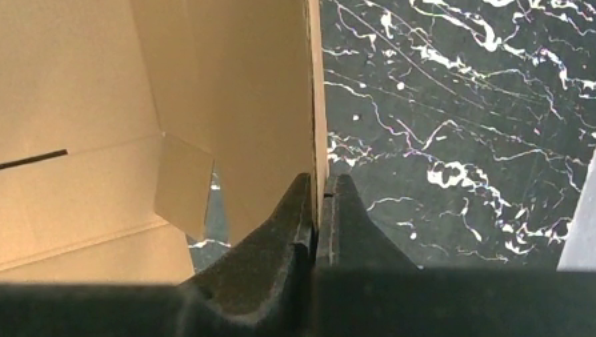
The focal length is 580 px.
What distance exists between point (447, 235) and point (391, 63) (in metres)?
0.173

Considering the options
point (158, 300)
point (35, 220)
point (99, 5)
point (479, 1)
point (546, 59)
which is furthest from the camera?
point (546, 59)

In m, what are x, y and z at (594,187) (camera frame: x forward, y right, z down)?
(0.583, 0.310, 0.020)

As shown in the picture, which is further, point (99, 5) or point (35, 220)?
point (35, 220)

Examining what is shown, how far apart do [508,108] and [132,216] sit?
0.345 metres

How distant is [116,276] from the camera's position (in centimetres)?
41.4

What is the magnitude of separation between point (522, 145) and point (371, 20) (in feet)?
0.676

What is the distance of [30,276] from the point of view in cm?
39.0

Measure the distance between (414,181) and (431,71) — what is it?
9.8 cm

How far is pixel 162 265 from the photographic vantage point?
1.383 feet

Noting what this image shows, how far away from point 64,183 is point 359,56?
23.3cm

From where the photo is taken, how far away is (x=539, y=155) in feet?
1.822

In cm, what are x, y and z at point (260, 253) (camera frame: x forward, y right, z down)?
(9.2, -0.6, 1.3)

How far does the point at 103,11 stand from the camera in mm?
347

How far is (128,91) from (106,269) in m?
0.125

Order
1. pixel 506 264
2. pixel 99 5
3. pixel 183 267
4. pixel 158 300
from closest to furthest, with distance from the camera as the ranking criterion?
pixel 158 300, pixel 99 5, pixel 183 267, pixel 506 264

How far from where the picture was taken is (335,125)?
465mm

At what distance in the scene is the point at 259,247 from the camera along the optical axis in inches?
3.75

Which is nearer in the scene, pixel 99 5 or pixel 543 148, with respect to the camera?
pixel 99 5

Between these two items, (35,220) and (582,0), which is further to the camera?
(582,0)

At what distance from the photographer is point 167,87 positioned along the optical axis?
35.6cm

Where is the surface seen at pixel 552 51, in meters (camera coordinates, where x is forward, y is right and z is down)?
(0.532, 0.247, -0.113)

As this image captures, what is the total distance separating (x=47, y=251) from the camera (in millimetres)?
388
